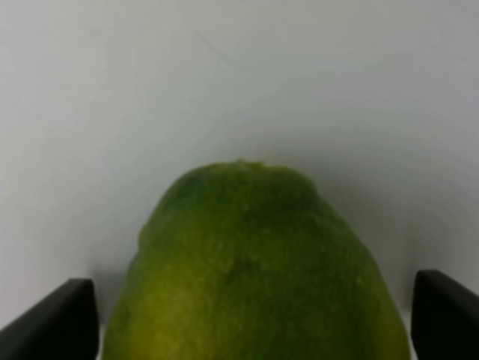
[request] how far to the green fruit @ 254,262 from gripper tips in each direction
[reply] That's 0.2 cm left, 3.0 cm up and 3.0 cm back.
